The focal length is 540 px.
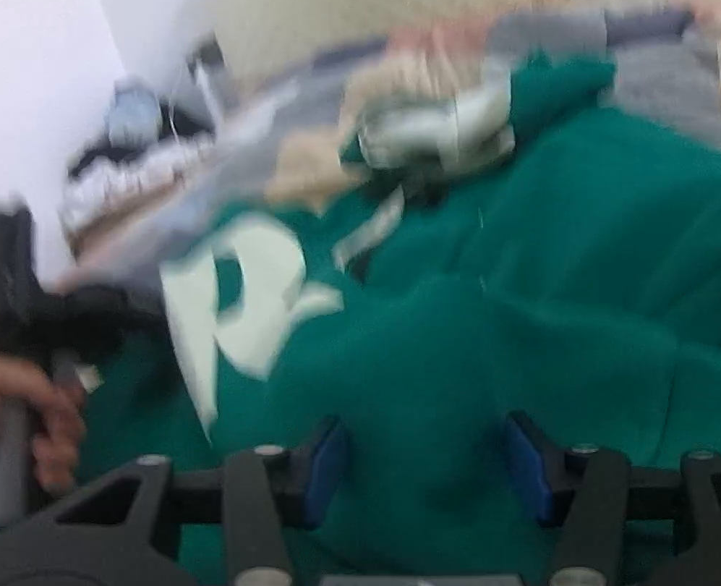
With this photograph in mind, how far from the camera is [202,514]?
90 millimetres

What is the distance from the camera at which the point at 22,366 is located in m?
0.257

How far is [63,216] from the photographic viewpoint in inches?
50.29

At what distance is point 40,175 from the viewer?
1.262 meters

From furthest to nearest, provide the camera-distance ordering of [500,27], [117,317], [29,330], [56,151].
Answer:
[56,151] → [500,27] → [117,317] → [29,330]

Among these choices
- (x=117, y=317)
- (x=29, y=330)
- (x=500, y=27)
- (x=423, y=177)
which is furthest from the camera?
(x=500, y=27)

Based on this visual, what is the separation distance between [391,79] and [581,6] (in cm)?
45.5

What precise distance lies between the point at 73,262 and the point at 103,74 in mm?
586

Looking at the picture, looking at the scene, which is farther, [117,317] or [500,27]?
[500,27]

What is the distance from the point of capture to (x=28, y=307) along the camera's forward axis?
0.274m

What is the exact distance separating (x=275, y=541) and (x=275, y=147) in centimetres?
73.9

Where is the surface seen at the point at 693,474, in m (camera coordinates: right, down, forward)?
(0.055, 0.031, 0.074)

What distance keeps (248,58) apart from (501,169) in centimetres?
99.6

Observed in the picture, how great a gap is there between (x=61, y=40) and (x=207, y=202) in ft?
3.299

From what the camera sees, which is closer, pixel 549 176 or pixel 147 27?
pixel 549 176

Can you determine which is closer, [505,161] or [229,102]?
[505,161]

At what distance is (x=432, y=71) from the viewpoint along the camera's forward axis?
0.715m

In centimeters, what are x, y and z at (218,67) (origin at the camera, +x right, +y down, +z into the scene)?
(-39.4, -60.3, 132.6)

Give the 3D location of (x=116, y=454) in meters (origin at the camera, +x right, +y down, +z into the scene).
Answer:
(-0.150, 0.096, 0.292)

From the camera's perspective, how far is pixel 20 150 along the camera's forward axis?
1210 millimetres

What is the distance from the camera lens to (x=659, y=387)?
5.51 inches

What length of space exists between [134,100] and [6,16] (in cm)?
50.9

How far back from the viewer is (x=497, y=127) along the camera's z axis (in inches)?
16.51
